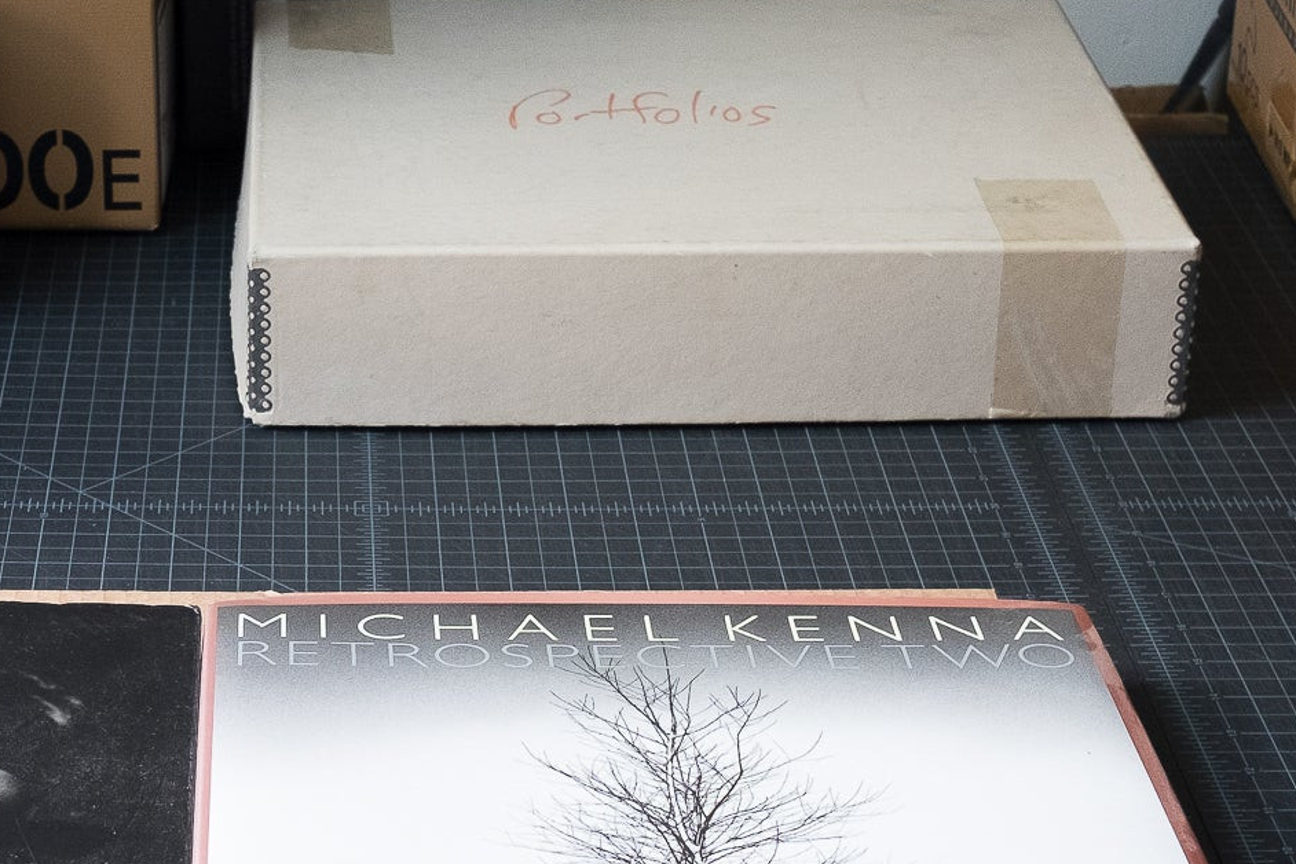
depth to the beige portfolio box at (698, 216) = 5.4 ft.
